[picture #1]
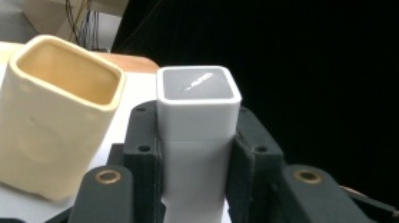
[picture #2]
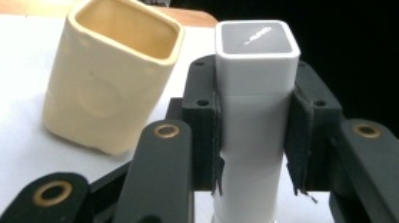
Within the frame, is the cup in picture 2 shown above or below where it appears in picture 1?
Above

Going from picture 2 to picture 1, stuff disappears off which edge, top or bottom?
Bottom

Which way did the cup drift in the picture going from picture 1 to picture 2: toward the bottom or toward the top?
Toward the top

